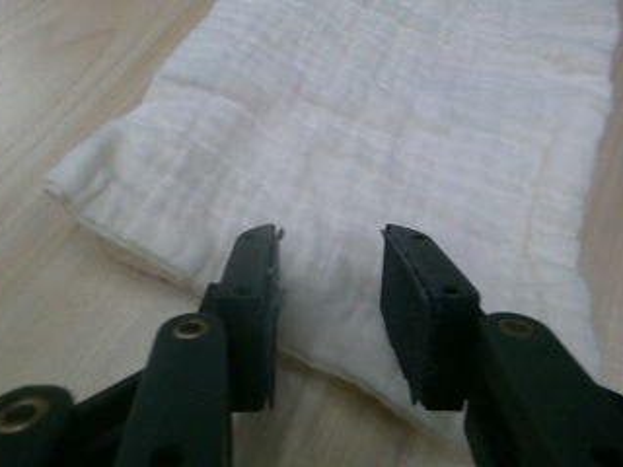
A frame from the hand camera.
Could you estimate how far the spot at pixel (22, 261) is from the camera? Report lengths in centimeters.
11.3 centimeters.
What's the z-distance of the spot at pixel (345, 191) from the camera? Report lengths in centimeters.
Estimated at 13.5 centimeters.
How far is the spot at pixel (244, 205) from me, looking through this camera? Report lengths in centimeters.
12.9 centimeters or so.
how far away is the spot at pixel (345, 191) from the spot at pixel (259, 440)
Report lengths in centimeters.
Just about 7.6 centimeters.
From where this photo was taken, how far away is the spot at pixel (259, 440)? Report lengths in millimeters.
About 100 millimeters from the camera.
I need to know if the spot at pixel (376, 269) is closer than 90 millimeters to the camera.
nope
